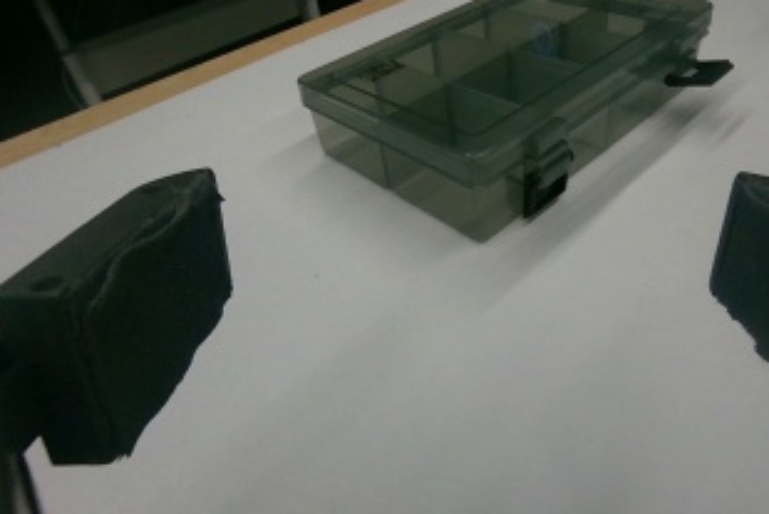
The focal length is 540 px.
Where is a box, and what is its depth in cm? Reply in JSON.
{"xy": [467, 110], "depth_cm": 25.2}
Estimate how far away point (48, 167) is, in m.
0.338
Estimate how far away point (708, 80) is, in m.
0.271
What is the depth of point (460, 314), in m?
0.208
